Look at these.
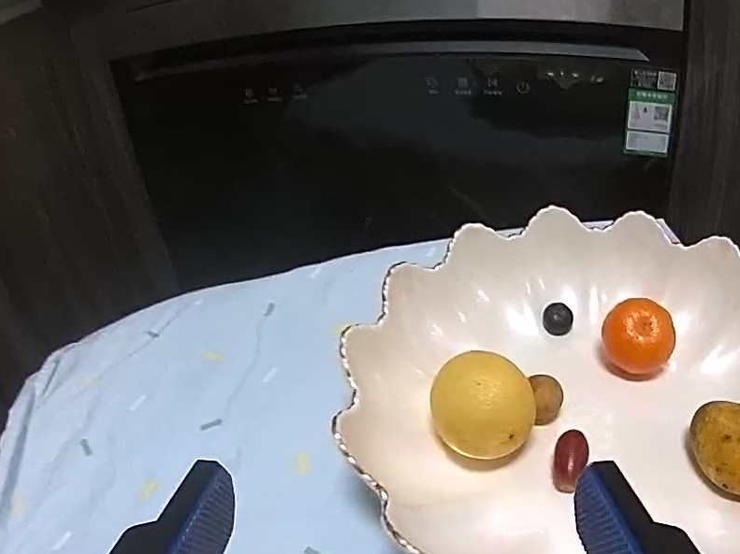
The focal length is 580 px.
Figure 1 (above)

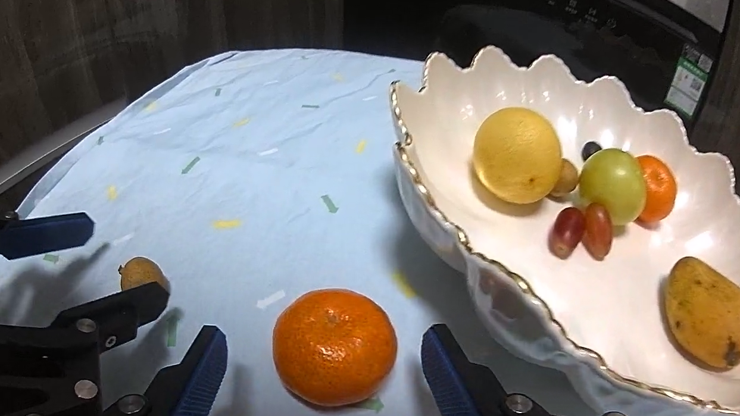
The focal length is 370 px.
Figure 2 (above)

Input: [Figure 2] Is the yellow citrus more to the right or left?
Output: Right
